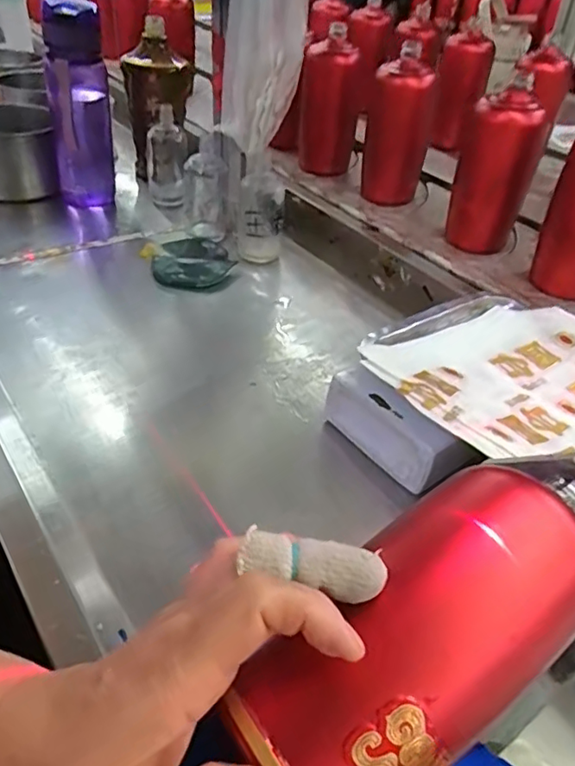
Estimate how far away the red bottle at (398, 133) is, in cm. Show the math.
Endpoints: (409, 40), (388, 206)
True size ~ 22.0 cm
Size in the image = sqrt((409 - 388)**2 + (206 - 40)**2) = 167 px
Focal length ~ 570 px
Distance from the camera = focal length * true size / size in the image = 570 * 22.0 / 167 = 75.1 cm
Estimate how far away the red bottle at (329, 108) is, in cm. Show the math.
Endpoints: (336, 21), (325, 177)
True size ~ 22.5 cm
Size in the image = sqrt((336 - 325)**2 + (177 - 21)**2) = 156 px
Distance from the camera = focal length * true size / size in the image = 570 * 22.5 / 156 = 82.2 cm
